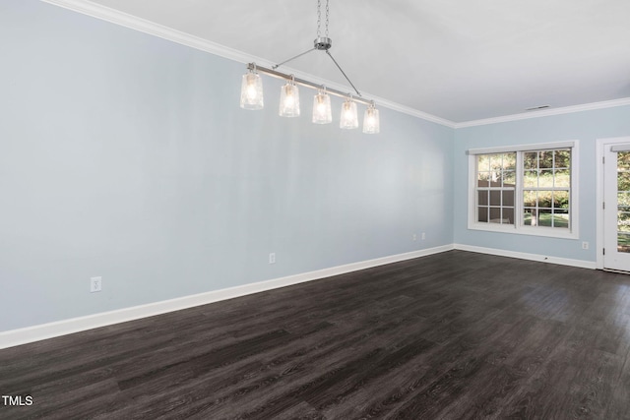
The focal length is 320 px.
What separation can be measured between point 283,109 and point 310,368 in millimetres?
1741

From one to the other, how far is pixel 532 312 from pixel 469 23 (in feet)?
9.25

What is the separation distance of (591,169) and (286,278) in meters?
5.17

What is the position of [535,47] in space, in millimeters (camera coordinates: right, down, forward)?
(2235, -1642, 3213)

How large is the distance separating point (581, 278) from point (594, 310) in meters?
1.53

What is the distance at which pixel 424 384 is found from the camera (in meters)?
1.98

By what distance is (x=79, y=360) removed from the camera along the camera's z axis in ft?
7.22

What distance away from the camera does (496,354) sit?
2355mm

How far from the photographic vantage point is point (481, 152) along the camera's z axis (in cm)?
632

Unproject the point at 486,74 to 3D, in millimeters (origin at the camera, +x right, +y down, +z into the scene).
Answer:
(2124, -1680, 3930)

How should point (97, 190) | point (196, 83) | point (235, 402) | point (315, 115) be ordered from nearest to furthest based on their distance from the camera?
point (235, 402) < point (315, 115) < point (97, 190) < point (196, 83)

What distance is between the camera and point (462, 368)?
7.09ft

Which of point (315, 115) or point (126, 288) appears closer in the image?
point (315, 115)

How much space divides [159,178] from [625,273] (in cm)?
657

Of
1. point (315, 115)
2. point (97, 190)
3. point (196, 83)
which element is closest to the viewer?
point (315, 115)

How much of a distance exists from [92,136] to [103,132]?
0.31ft

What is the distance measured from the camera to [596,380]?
204cm

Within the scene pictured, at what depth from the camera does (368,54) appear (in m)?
3.41

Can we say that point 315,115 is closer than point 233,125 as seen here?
Yes

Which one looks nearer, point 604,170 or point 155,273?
point 155,273

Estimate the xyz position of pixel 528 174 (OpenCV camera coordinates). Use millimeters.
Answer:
(3975, -661, 5926)

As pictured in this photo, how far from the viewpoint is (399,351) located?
2.38m

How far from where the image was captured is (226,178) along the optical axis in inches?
135
